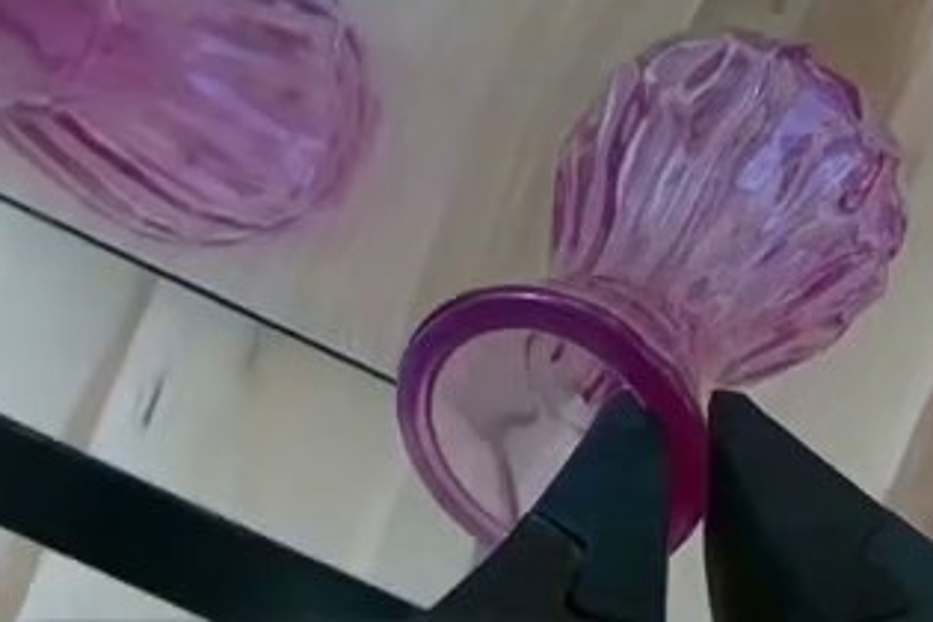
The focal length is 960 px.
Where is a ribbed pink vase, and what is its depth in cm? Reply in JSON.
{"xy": [727, 185], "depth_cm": 14.0}
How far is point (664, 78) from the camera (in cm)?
14.8
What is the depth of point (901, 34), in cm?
28.6
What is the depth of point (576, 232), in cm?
13.5
